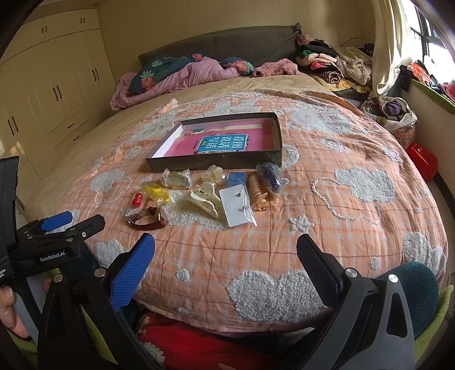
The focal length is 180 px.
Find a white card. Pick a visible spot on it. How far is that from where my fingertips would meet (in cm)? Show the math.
Where the fingertips would meet: at (227, 234), depth ~ 12.9 cm
White card: at (236, 208), depth ~ 26.4 cm
Ahead = object depth - fingertip depth = 26.4 - 12.9 = 13.5 cm
Right of the fingertips ~ 1.5 cm
Down from the fingertips ~ -0.4 cm
Distance = sqrt(ahead**2 + right**2 + down**2) = sqrt(13.5**2 + 1.5**2 + (-0.4)**2) = 13.6 cm
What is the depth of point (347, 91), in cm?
116.5
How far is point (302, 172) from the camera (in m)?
0.304
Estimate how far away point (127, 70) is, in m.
2.018
